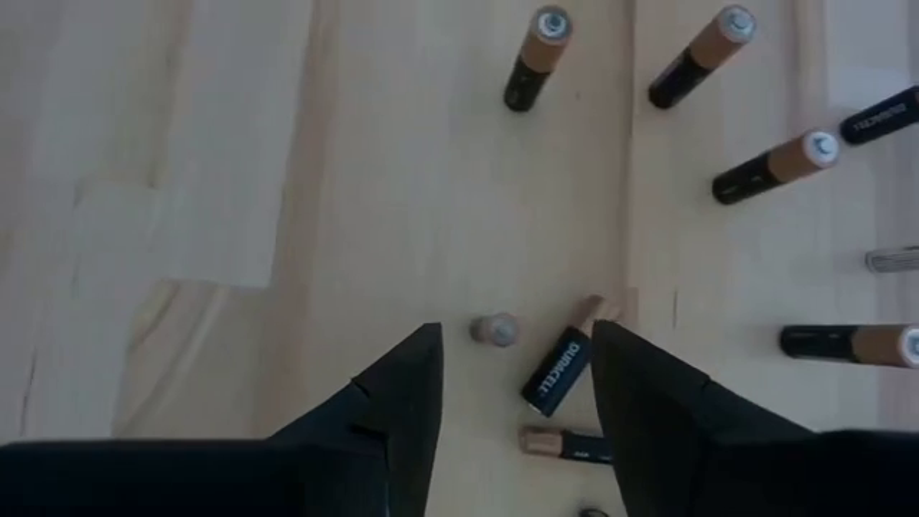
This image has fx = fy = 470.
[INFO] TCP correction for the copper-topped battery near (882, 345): Right 13 centimeters; down 2 centimeters.
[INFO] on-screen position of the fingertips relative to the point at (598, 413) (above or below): Above.
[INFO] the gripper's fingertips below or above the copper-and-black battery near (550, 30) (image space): Below.
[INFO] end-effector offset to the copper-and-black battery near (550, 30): Right 2 centimeters; up 7 centimeters; forward 7 centimeters.
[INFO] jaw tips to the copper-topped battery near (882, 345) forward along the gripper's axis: 4 centimeters.
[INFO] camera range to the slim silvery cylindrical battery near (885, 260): 19 centimeters.
